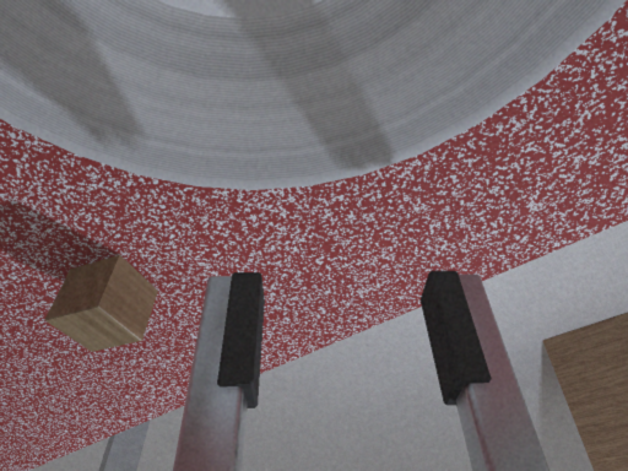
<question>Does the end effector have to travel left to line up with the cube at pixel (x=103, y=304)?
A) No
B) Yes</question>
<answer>B</answer>
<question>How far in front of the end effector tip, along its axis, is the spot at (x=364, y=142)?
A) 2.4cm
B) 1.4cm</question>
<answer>A</answer>
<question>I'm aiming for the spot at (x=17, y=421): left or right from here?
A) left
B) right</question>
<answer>A</answer>
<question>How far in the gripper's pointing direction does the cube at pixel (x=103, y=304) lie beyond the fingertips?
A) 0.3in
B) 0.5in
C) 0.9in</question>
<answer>C</answer>
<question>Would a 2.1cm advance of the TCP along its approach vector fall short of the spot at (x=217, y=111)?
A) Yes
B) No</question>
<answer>A</answer>
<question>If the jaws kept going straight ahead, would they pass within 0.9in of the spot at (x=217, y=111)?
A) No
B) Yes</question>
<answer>A</answer>
